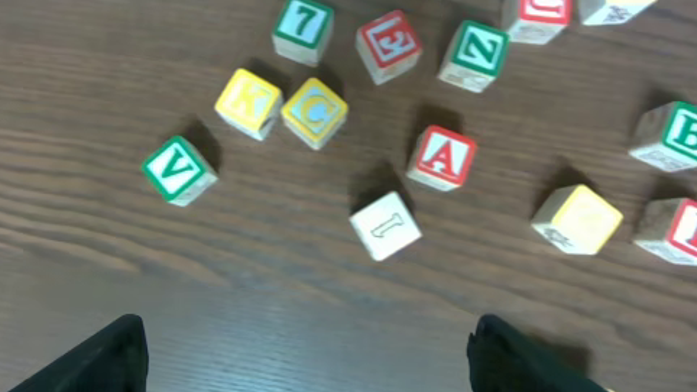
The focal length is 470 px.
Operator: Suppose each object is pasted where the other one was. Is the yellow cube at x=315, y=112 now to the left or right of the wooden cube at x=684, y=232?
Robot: right
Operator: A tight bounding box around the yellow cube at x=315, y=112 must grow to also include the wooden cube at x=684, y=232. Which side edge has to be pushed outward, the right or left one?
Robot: right
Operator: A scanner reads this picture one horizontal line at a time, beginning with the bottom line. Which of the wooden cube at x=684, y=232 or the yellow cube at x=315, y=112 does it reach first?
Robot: the wooden cube
